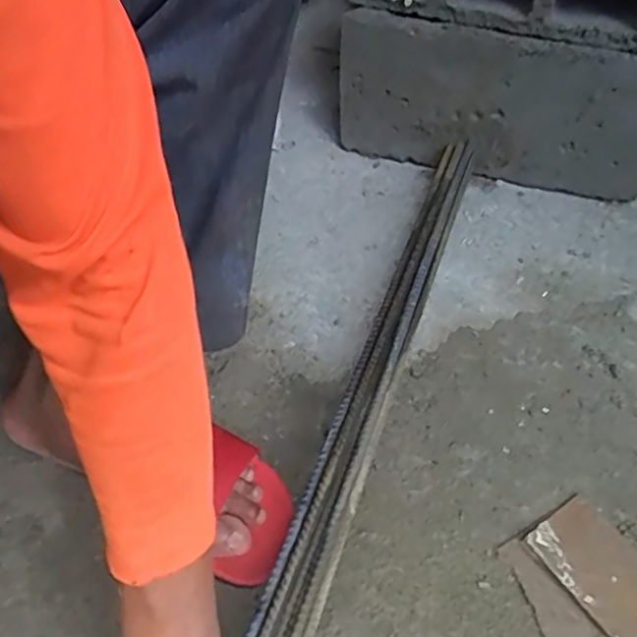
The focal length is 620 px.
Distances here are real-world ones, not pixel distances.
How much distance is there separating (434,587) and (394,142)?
1.874 ft

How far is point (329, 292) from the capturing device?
2.440 feet

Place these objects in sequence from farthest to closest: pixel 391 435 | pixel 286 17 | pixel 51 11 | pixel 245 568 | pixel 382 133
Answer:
pixel 382 133 > pixel 391 435 > pixel 245 568 > pixel 286 17 > pixel 51 11

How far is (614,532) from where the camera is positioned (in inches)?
22.78

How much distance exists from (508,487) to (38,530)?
436mm

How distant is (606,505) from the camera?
1.945 ft

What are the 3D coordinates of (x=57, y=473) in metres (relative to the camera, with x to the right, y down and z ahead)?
(-0.248, 0.146, 0.585)

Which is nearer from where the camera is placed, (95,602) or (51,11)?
(51,11)

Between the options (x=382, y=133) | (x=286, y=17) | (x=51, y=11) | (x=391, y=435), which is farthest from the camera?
(x=382, y=133)

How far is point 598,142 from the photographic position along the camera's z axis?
78.0 cm

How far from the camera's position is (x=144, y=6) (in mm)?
285

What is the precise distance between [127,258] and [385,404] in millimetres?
349

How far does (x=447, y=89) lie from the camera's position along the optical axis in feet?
2.656

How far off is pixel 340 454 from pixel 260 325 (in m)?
0.217

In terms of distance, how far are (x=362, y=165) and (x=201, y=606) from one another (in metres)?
0.675

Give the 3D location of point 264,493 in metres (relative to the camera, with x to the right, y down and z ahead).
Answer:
(-0.049, 0.158, 0.564)

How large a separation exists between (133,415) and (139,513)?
5.6cm

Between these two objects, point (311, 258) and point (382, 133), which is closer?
point (311, 258)

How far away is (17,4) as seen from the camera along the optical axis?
21.2cm

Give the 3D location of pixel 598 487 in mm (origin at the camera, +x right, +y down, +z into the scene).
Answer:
(264, 159, 603)

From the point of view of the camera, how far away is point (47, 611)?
1.702 feet

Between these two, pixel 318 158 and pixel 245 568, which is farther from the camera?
pixel 318 158

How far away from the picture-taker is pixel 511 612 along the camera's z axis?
1.758ft
